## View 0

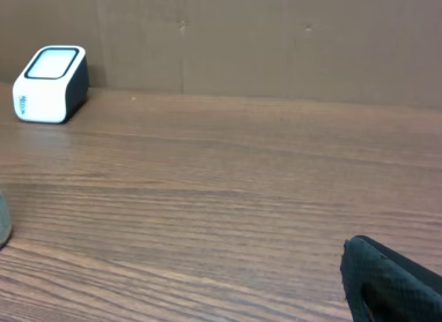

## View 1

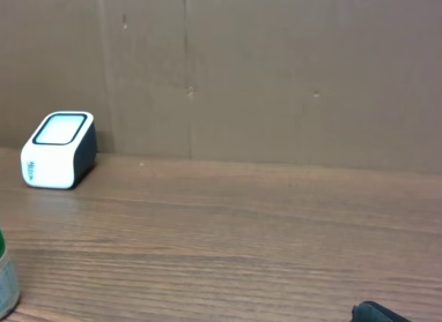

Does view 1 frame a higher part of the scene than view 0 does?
yes

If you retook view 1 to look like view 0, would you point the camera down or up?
down

